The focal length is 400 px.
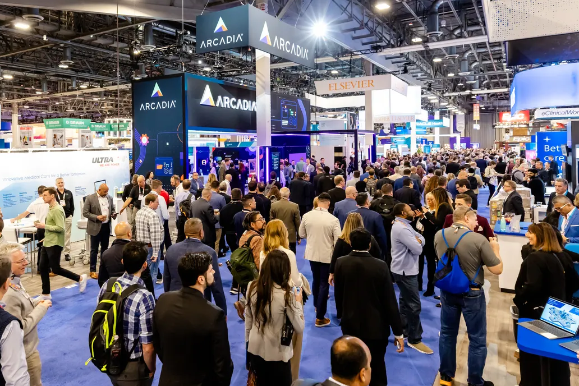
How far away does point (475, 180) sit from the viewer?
965cm

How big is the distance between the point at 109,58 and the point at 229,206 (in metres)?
12.3

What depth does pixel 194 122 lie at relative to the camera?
9.38m

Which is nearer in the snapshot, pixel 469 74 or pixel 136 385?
pixel 136 385

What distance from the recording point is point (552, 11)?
18.8 ft

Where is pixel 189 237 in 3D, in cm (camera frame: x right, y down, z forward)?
(-86, 37, 335)

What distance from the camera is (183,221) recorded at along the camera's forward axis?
6.43 meters

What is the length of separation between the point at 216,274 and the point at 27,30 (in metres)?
9.62

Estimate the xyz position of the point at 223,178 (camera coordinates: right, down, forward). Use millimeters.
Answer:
(-1878, -421, 10954)

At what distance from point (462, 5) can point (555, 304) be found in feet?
44.0

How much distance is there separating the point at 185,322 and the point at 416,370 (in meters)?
2.78

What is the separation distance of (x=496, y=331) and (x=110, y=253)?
4261 millimetres

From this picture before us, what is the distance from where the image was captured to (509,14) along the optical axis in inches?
232

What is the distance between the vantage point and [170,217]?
6.63m

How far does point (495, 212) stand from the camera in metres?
6.58

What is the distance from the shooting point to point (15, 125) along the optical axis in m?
19.6

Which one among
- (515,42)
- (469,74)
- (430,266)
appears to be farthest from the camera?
(469,74)

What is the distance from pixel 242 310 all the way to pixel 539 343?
6.26 feet

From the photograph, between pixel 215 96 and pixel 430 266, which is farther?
pixel 215 96

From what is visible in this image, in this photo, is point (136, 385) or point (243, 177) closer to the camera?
point (136, 385)

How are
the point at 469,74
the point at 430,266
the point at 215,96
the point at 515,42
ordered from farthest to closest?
the point at 469,74 → the point at 215,96 → the point at 515,42 → the point at 430,266

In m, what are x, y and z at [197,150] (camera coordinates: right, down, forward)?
(-2.68, -1.23, 11.22)

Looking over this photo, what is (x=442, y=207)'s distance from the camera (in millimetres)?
5316
